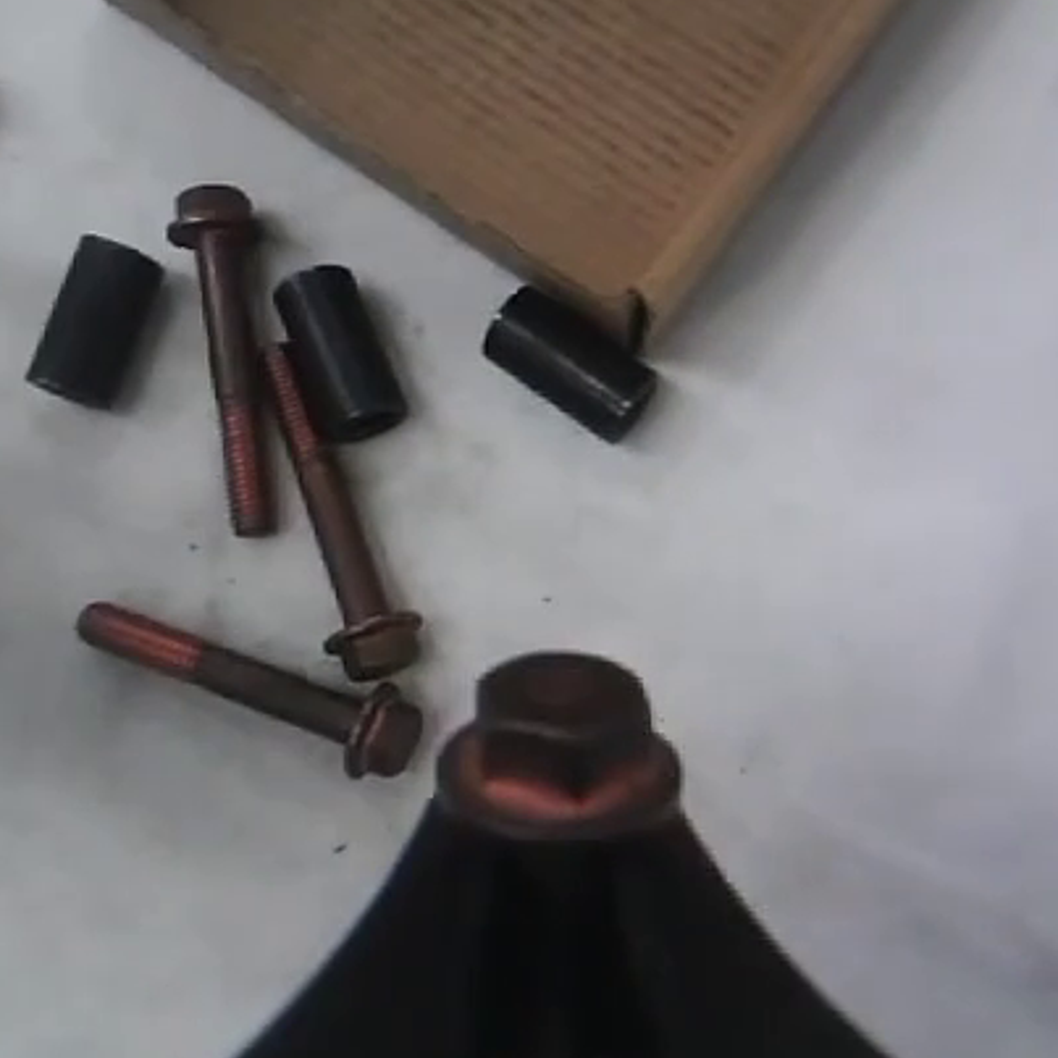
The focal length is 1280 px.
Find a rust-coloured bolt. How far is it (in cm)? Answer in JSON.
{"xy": [376, 725], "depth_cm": 25.4}
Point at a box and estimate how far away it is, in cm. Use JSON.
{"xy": [592, 114], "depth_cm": 28.2}
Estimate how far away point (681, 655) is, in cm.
26.6
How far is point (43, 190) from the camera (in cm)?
28.9
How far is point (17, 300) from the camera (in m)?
0.285
